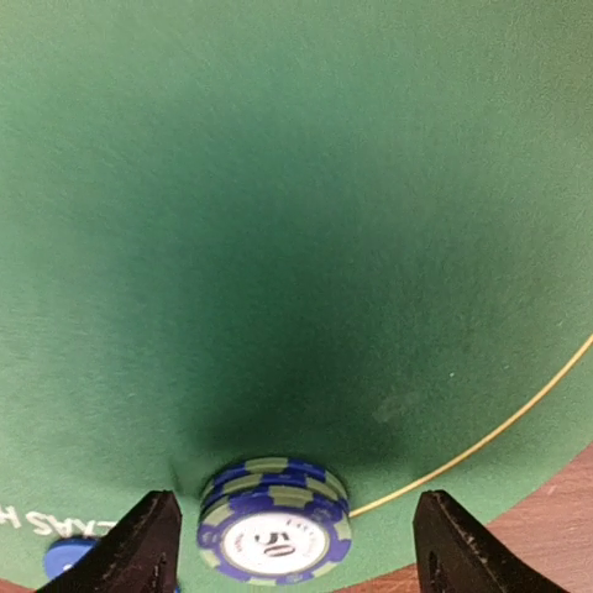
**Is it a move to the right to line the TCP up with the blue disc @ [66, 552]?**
no

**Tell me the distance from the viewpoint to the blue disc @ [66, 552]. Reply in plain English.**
It's roughly 10.3 centimetres from the lens.

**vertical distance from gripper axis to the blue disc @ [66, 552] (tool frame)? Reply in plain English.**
Looks like 3.0 centimetres down.

